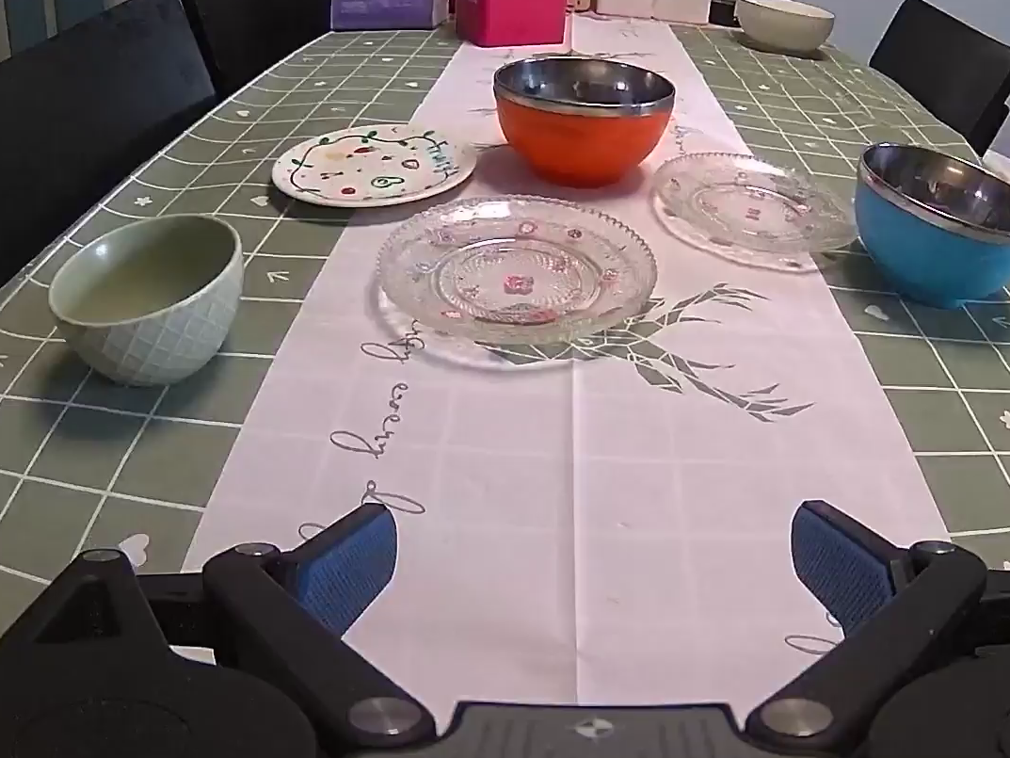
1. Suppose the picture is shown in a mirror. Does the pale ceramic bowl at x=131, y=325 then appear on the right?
yes
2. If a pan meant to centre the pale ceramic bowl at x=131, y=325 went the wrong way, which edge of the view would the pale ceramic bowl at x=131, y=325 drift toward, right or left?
left
